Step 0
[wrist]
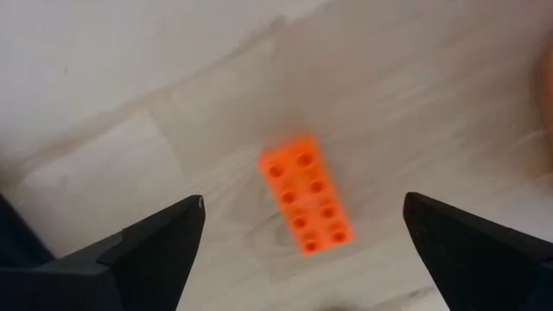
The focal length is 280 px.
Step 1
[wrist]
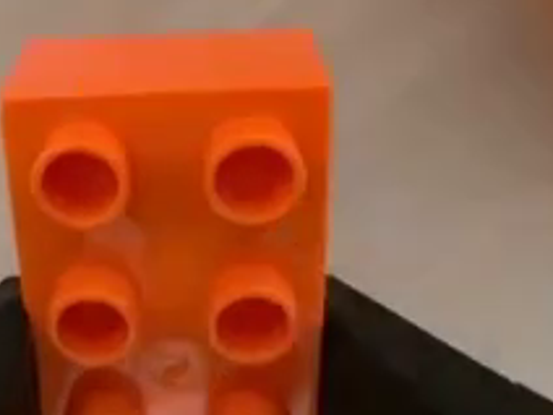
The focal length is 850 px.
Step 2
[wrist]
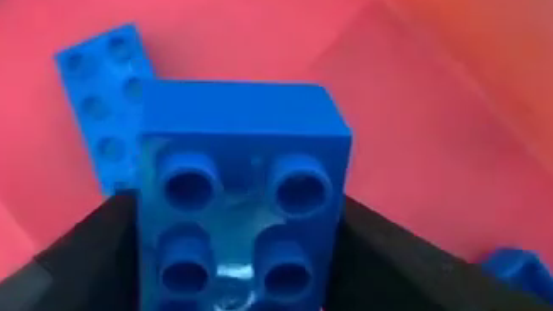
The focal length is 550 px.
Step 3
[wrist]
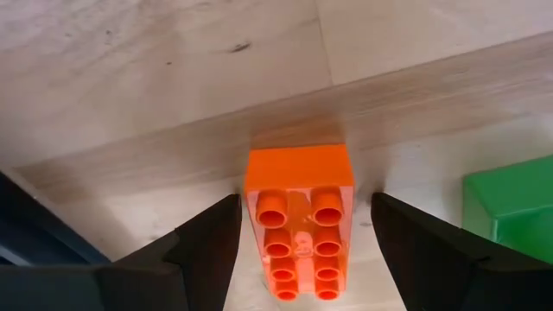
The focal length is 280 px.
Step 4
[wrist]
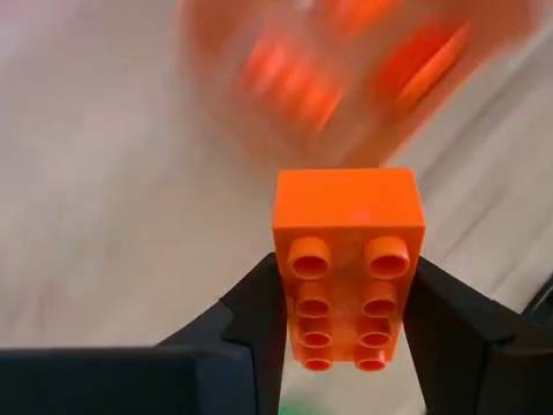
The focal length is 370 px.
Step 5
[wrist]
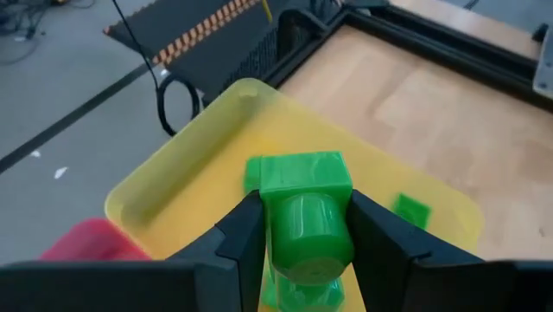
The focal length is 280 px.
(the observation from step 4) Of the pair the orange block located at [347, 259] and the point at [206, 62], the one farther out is the point at [206, 62].
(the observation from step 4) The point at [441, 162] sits 28 cm from the camera.
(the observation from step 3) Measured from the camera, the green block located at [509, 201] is 9 cm away.
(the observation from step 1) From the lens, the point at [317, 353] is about 9 cm away.
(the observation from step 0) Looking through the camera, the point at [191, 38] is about 15 cm away.
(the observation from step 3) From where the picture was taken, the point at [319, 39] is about 7 cm away.
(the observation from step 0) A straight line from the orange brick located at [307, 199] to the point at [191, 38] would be 10 cm long.
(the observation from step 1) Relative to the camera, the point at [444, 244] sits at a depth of 20 cm.
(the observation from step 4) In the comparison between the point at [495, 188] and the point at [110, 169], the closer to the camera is the point at [110, 169].
